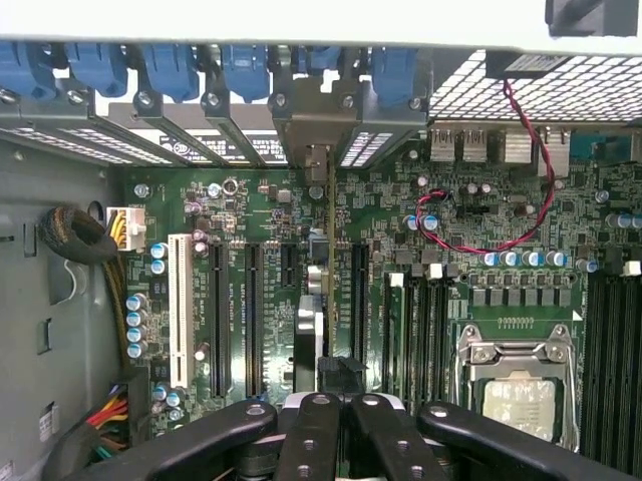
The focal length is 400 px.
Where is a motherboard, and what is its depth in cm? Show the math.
Position in the image: (477, 331)
Endpoints: (127, 282), (588, 298)
Apparent size = √((588 − 127)² + (298 − 282)²) = 461 px
Physical size ≈ 27.4 cm
Depth = focal length × physical size ÷ apparent size = 400 × 27.4 ÷ 461 = 23.8 cm
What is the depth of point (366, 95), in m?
0.12
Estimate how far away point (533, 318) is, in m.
0.24
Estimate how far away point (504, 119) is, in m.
0.19
